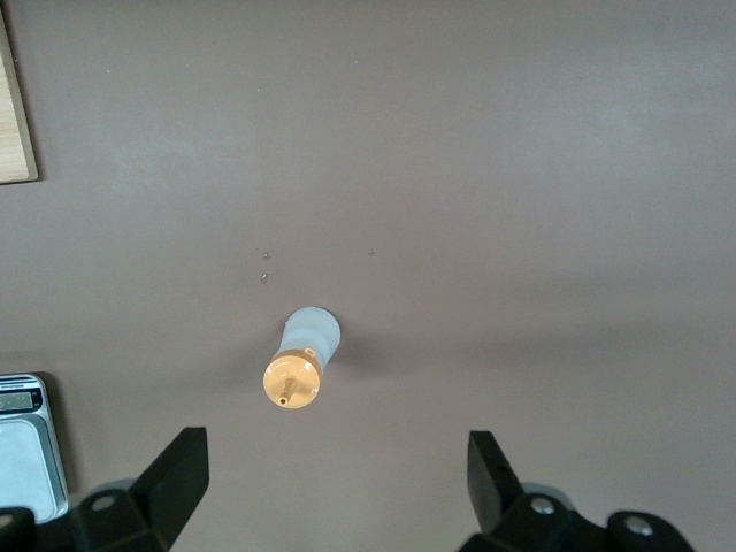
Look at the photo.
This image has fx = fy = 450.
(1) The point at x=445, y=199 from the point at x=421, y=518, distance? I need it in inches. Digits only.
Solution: 17.3
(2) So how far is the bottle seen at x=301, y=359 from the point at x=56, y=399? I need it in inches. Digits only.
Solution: 16.0
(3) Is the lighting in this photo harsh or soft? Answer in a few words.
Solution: Soft, with faint shadows.
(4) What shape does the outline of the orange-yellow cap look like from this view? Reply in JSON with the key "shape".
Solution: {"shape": "round"}
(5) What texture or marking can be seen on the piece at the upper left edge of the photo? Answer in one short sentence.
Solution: It has a pale, light wood-grain look.
